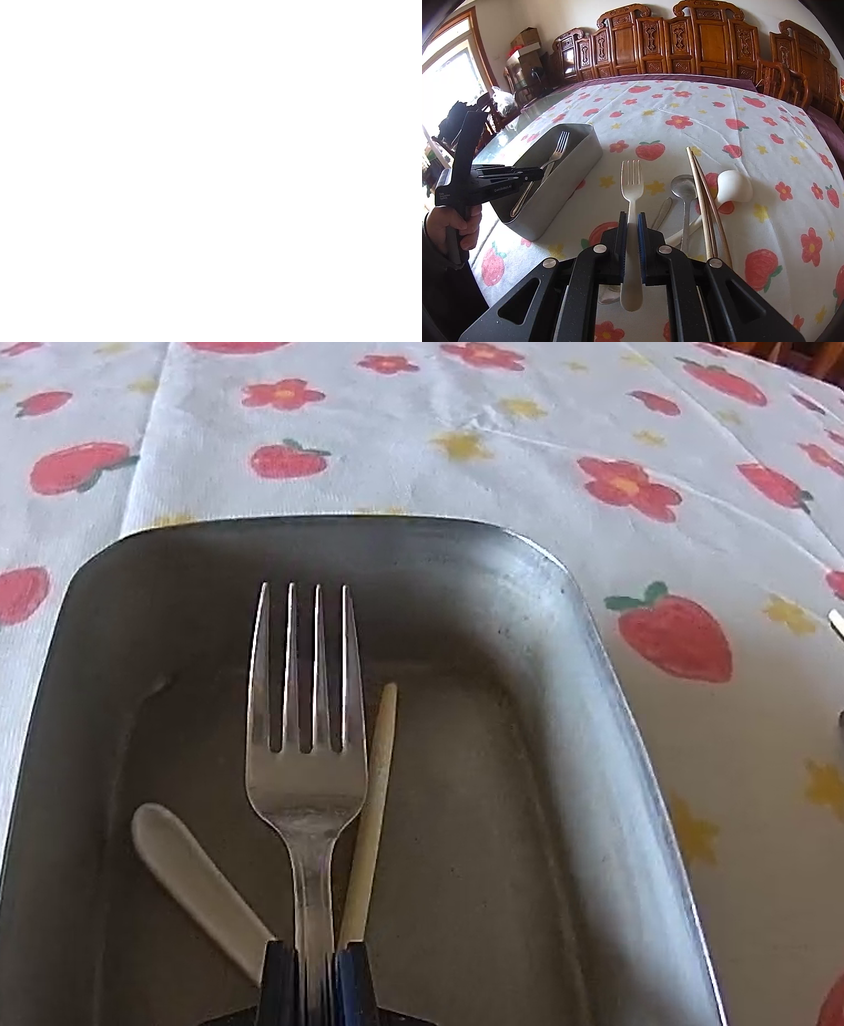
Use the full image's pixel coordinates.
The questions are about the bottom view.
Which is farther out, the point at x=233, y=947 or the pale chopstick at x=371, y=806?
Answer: The pale chopstick at x=371, y=806 is further.
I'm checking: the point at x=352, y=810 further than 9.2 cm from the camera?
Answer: Yes.
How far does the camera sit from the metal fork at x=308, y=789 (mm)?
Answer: It's 151 mm away.
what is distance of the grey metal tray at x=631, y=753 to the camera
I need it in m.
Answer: It's roughly 0.135 m from the lens.
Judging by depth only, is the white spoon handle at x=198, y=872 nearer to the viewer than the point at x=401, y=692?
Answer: Yes.
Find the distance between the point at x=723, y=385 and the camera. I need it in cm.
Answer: Depth: 49.0 cm.
